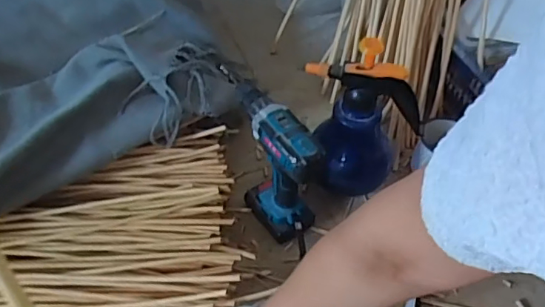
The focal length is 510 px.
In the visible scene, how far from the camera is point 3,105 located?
804 millimetres

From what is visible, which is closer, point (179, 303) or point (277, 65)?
point (179, 303)

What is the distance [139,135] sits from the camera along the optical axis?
81.3cm

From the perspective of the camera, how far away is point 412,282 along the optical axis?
0.369 meters

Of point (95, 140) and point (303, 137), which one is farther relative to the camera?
point (95, 140)

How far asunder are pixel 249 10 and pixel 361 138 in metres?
0.604

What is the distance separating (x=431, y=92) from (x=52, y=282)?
796mm

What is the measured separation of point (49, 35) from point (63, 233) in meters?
0.397

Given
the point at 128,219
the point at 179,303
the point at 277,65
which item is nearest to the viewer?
the point at 179,303

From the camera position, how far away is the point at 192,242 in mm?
734

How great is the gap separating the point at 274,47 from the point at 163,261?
55.9 cm

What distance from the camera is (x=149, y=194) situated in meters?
0.794

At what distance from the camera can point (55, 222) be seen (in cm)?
74.9

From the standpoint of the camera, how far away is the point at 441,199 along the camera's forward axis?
11.17 inches

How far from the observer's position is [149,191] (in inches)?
31.45

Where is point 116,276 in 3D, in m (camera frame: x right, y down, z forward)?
(-0.211, 0.166, 0.691)

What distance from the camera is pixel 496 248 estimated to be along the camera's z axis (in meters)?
0.249

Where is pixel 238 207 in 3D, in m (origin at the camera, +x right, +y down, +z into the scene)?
(-0.058, 0.090, 0.852)

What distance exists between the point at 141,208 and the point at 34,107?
0.763 feet

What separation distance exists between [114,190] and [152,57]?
0.729ft

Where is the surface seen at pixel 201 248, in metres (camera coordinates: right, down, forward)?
(-0.101, 0.135, 0.726)

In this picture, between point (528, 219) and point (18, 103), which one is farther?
point (18, 103)

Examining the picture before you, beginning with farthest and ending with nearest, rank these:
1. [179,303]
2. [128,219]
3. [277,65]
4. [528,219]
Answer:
[277,65] > [128,219] > [179,303] > [528,219]
